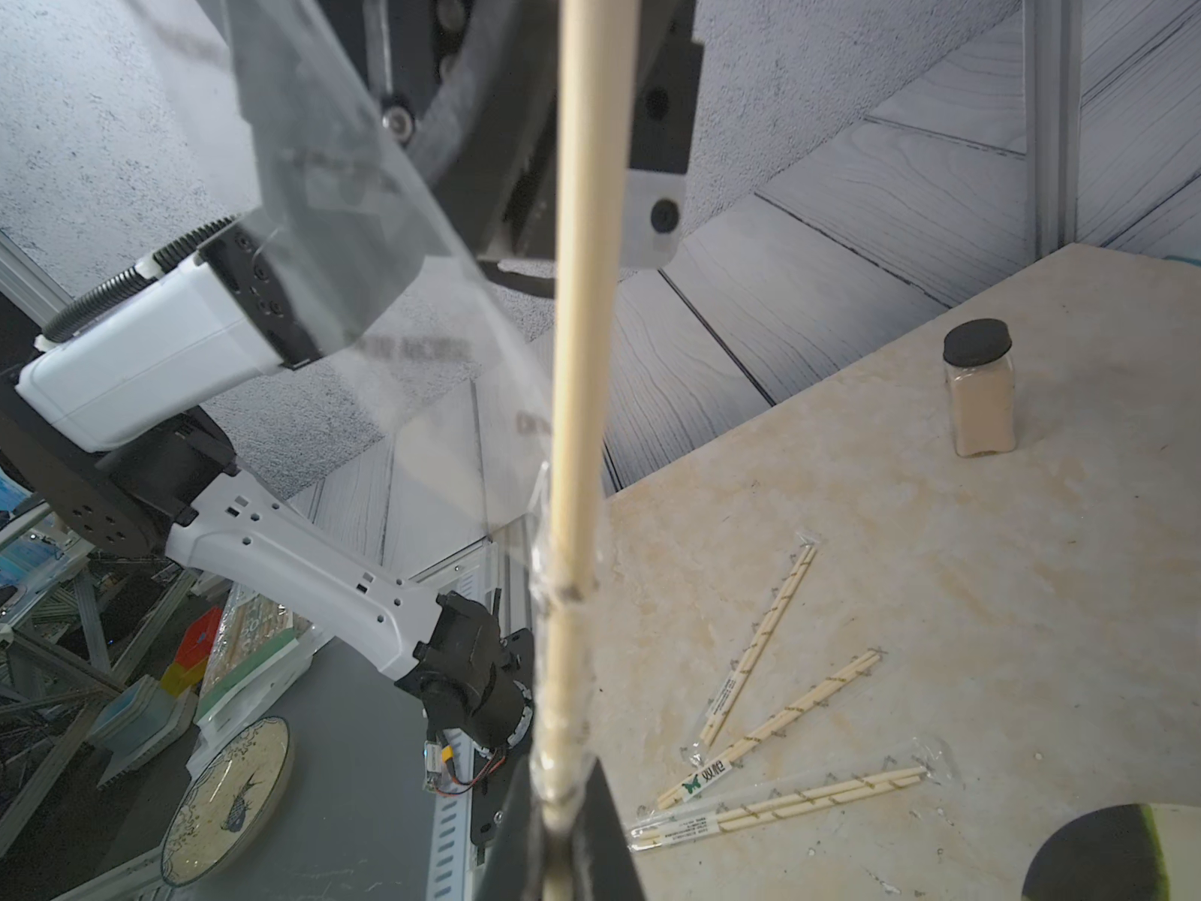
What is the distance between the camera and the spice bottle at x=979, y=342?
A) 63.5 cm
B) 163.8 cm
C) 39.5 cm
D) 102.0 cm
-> C)
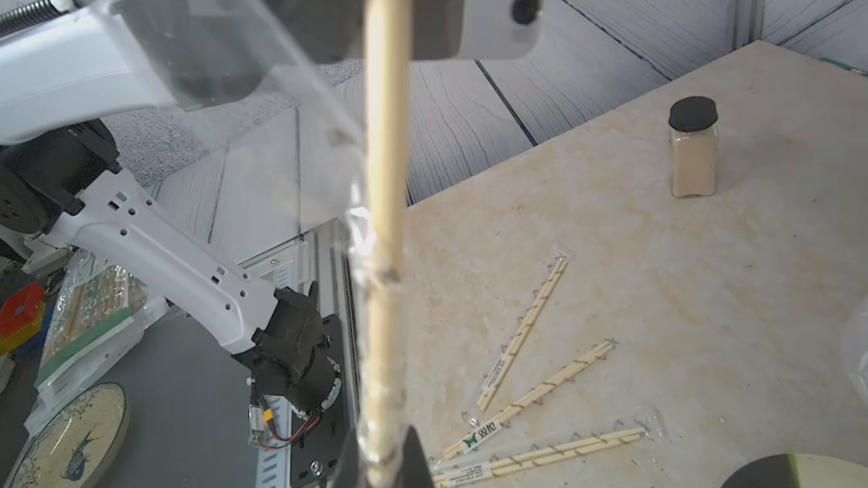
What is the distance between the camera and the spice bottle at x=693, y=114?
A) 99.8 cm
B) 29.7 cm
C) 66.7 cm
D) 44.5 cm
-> D)
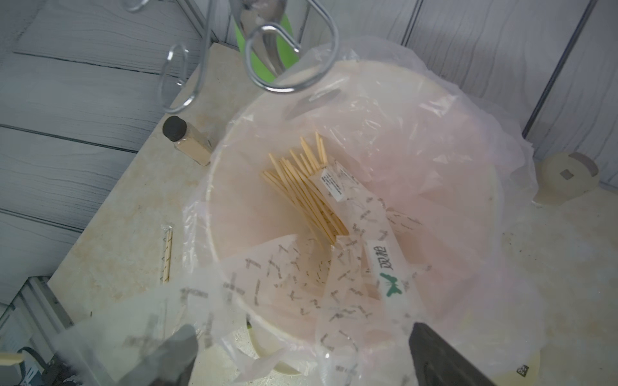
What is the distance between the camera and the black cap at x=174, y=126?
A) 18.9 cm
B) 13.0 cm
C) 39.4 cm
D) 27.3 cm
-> C)
